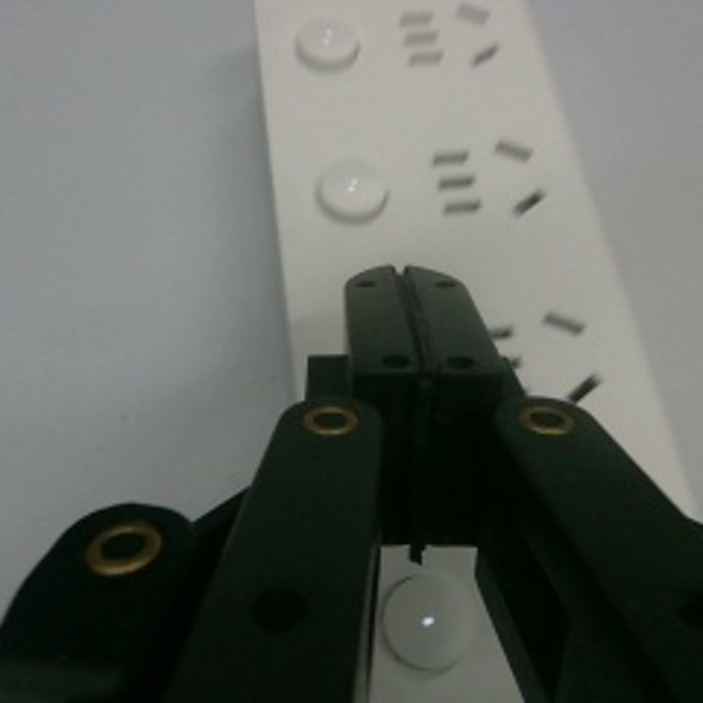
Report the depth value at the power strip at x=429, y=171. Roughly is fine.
0.14 m

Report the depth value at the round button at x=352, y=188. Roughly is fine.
0.13 m

